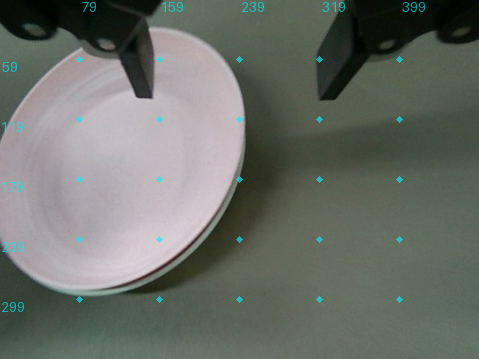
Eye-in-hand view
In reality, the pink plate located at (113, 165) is 0.19 meters wide.
